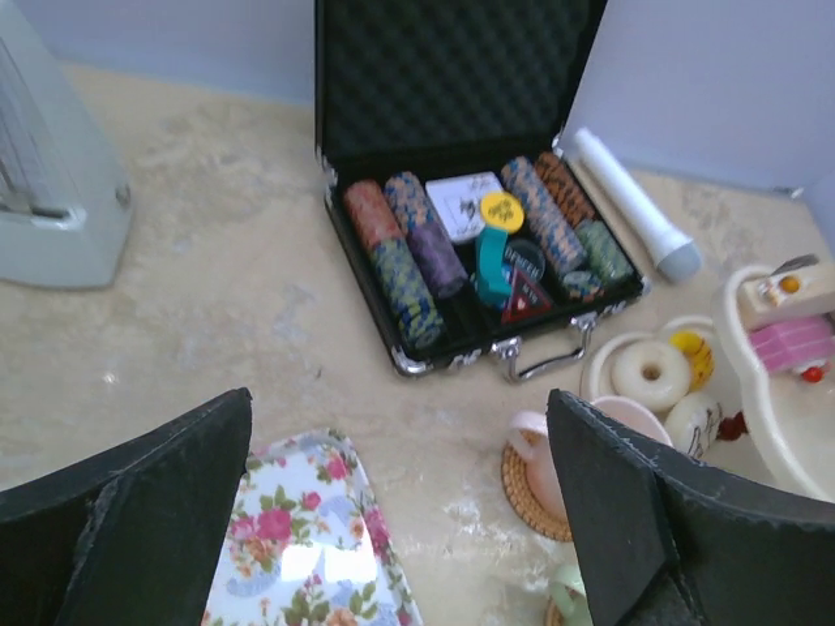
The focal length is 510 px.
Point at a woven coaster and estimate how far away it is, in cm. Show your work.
Pixel: (529, 509)
Edges: (502, 462), (557, 540)
Apparent span = √((557 − 502)² + (540 − 462)²) = 95 px
Real span ≈ 7.7 cm
Depth = focal length × real span ÷ apparent span = 510 × 7.7 ÷ 95 = 41.3 cm
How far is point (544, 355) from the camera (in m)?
0.508
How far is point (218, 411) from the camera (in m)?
0.124
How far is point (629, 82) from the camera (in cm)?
61.4
